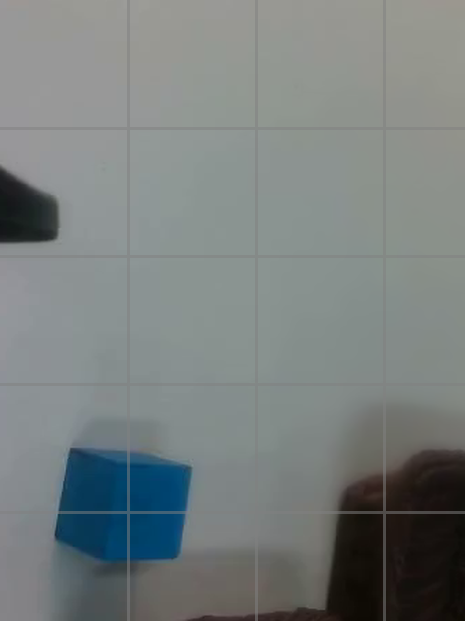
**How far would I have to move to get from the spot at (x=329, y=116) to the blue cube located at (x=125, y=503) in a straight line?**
31.4 cm.

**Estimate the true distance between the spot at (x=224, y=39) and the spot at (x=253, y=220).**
11.7 cm.

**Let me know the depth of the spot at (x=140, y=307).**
49.2 cm.

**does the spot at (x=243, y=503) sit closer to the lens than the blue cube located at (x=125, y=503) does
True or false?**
False.

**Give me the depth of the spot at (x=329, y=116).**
59.8 cm.

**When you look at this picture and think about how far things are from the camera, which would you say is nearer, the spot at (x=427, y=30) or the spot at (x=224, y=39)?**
The spot at (x=224, y=39).

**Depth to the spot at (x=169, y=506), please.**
45.2 cm.

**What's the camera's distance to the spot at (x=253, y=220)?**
55.1 cm.

